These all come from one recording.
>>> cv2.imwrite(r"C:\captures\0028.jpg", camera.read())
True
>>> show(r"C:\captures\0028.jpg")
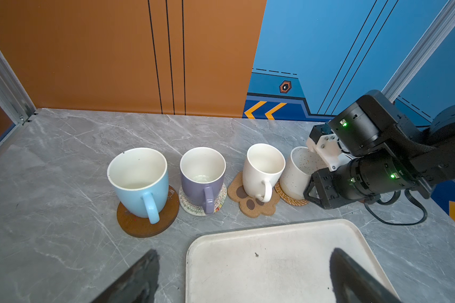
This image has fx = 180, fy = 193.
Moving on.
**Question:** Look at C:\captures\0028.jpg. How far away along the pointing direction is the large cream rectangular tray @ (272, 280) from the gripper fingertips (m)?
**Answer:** 0.133 metres

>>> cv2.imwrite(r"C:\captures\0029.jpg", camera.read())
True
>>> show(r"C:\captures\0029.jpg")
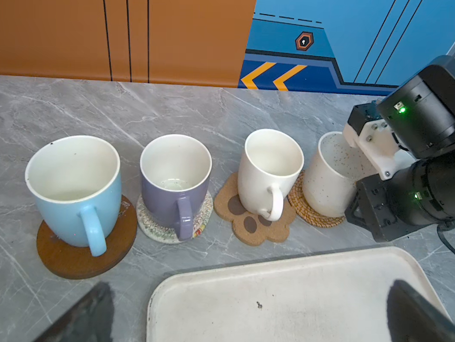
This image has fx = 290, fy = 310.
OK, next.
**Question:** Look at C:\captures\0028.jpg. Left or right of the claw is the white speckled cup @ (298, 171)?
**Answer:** Right

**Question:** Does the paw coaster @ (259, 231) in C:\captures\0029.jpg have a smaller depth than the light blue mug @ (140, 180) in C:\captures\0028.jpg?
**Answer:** No

